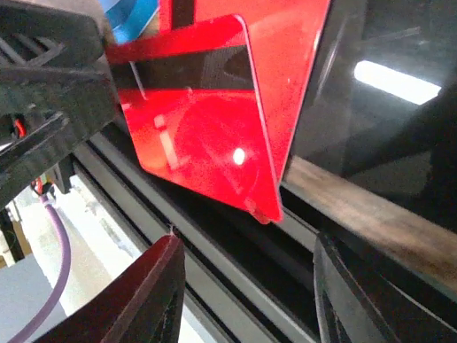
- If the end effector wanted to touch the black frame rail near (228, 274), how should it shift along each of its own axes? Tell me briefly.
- Roughly 0.7 centimetres to the left, 2.7 centimetres down and 1.9 centimetres forward.
